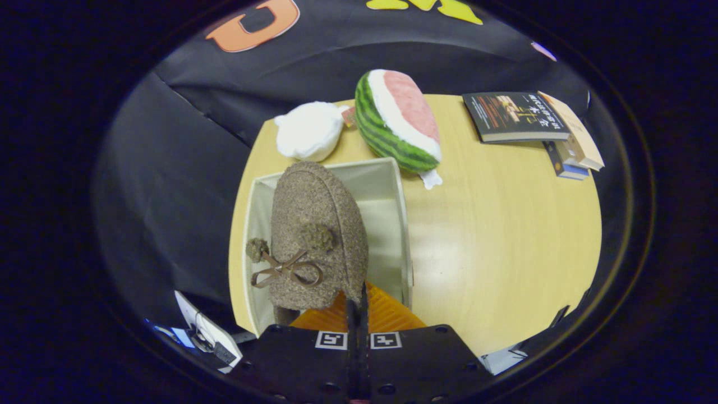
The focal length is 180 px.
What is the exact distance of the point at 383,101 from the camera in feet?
0.86

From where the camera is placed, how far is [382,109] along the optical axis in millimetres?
263

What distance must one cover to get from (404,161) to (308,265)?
0.816 ft

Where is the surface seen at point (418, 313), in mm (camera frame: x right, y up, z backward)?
(101, -232, -269)

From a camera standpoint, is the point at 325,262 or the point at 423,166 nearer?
the point at 325,262

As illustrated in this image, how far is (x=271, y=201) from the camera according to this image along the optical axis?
0.806 ft

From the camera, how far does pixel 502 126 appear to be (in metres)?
0.28

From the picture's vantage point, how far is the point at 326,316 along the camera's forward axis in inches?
3.41

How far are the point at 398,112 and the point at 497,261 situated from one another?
36.1 cm

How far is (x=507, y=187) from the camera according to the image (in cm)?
29.9

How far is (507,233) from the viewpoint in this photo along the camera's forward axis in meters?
0.27

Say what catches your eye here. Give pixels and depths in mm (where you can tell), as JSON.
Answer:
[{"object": "white plush", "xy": [308, 130], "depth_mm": 327}, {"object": "brown fuzzy shoe", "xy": [317, 224]}, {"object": "watermelon-slice plush", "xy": [398, 120], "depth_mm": 260}, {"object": "pale storage box", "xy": [401, 207]}, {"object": "light wooden table", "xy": [505, 235], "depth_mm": 273}]

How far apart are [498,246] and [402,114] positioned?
0.33 m

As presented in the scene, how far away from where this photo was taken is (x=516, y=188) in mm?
293

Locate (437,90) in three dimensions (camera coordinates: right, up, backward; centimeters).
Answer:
(26.3, 47.6, -47.9)

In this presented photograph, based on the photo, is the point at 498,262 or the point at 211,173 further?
the point at 211,173

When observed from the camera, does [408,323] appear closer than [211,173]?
Yes
